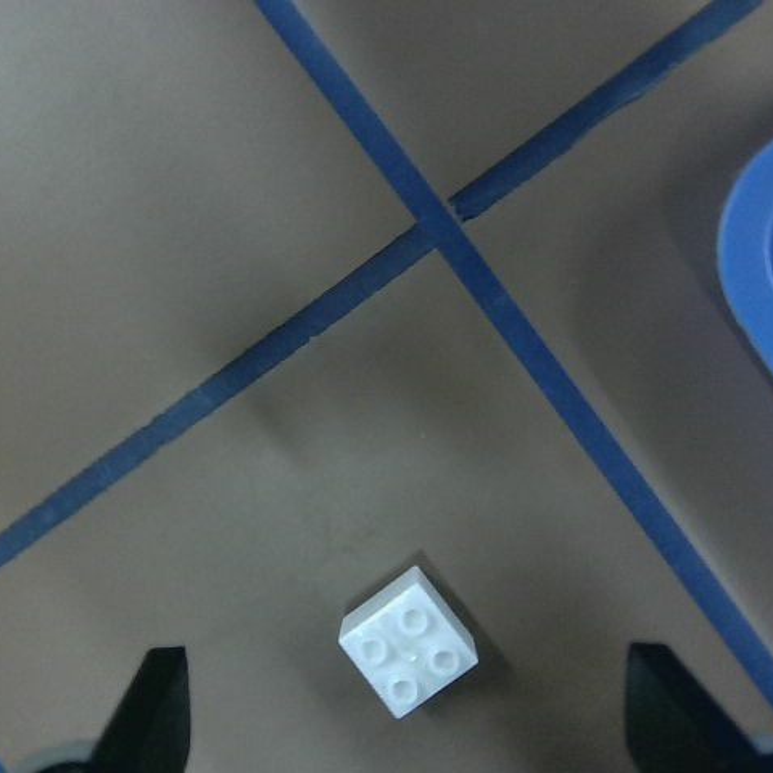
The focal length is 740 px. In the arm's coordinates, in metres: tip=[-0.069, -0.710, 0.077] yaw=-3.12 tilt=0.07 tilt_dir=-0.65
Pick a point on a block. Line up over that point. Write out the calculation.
Block: at (409, 640)
Going straight down, the gripper lands at: (406, 551)
Error right in the image ≈ 0.000 m
Error up in the image ≈ -0.024 m
Image right, in the arm's axes = (cos(yaw), sin(yaw)) = (cos(-3.12), sin(-3.12)) = (-1.000, -0.022)
Image up, in the arm's axes = (-sin(yaw), cos(yaw)) = (0.022, -1.000)
Move = error right · image right + error up · image up = 0.000 · (-1.000, -0.022) + (-0.024) · (0.022, -1.000) = (-0.001, 0.024) m
New position = tip + move = (-0.069, -0.710) + (-0.001, 0.024) = (-0.070, -0.686) m
Distance to move = √((-0.001)² + 0.024²) = 0.024 m
Lined up to begin with (within 0.02 m)? 0.024 ≥ 0.02, so no
